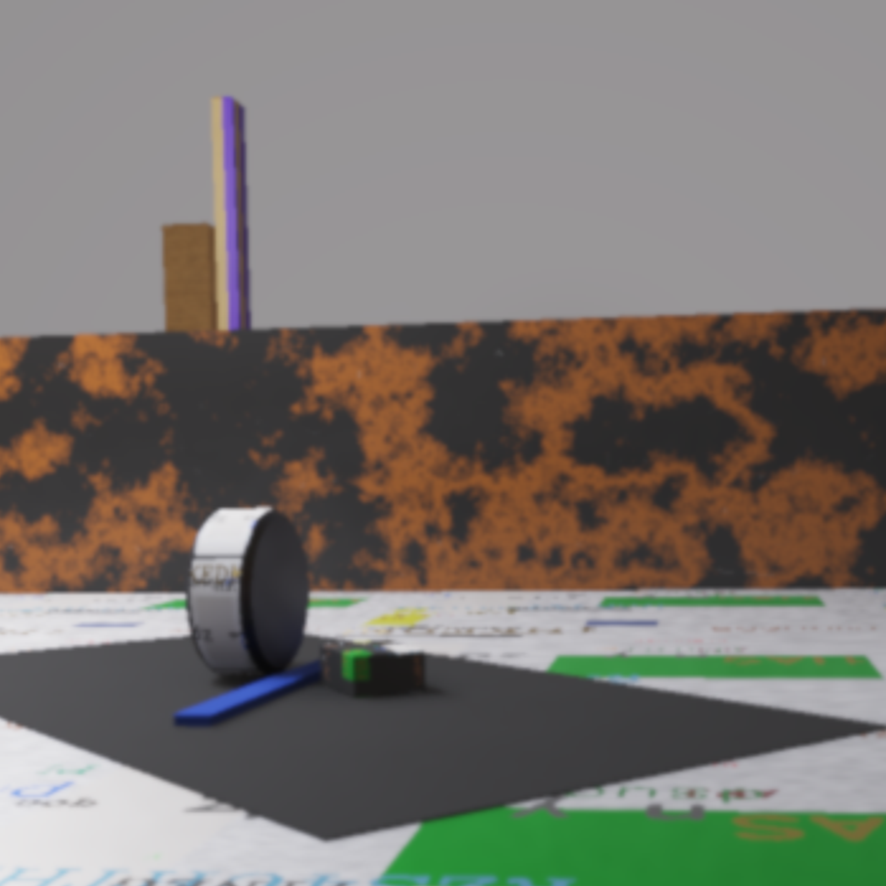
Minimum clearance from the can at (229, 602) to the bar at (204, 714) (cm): 0.9
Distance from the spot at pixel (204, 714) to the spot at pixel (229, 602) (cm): 11.2
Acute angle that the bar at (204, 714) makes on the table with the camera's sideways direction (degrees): 74
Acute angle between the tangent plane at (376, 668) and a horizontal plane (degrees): 89
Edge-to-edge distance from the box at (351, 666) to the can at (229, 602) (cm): 3.0
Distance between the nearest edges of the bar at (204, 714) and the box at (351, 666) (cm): 0.5
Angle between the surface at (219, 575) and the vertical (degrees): 17
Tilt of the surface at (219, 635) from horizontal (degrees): 65
